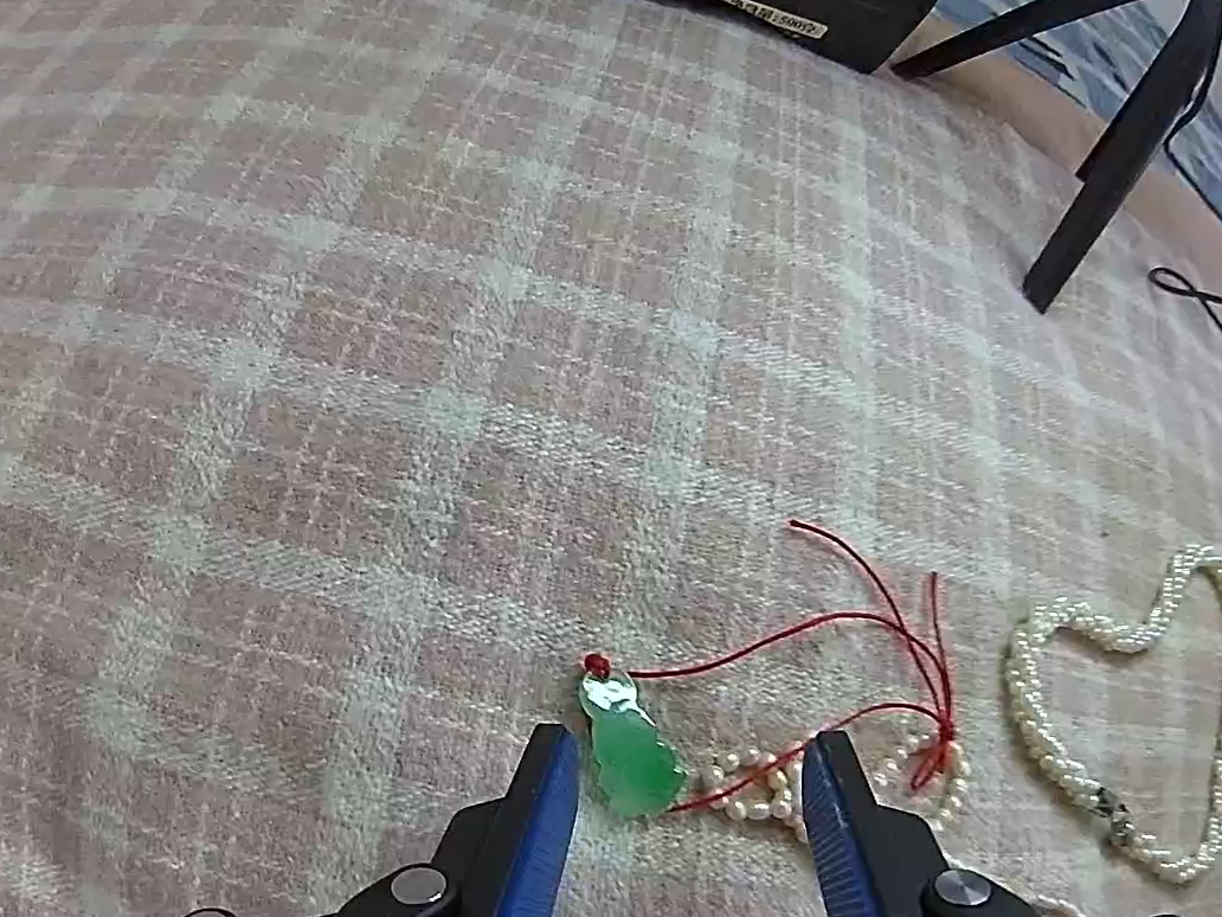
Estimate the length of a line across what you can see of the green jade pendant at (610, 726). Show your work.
True span ≈ 3.1 cm
Edge pixels: (582, 679), (660, 810)
Apparent span = √((660 − 582)² + (810 − 679)²) = 152 px
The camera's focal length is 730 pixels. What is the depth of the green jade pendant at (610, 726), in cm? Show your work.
Distance from the camera = focal length × true span / apparent span = 730 × 3.1 / 152 = 14.9 cm
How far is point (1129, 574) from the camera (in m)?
0.213
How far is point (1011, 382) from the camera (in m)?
0.218
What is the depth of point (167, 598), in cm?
11.5
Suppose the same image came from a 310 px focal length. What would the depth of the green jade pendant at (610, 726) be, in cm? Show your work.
Distance from the camera = focal length × true span / apparent span = 310 × 3.1 / 152 = 6.3 cm
